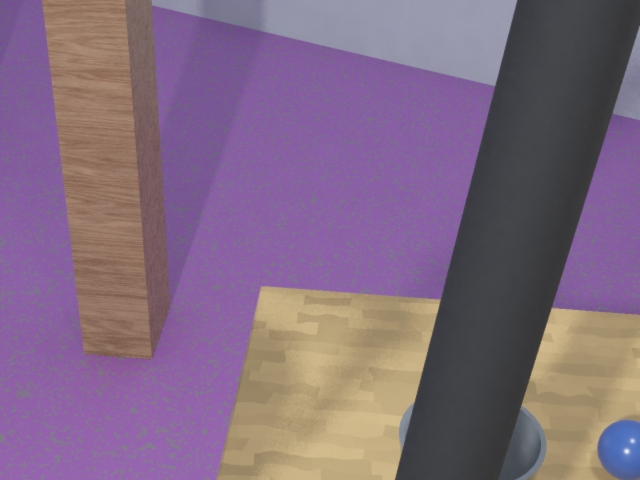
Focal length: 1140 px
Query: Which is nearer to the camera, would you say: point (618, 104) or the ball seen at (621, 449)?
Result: the ball seen at (621, 449)
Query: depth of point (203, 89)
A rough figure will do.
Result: 327 cm
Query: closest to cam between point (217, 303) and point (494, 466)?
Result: point (494, 466)
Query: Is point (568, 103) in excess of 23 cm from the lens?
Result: yes
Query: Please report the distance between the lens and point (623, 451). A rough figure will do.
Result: 73 cm
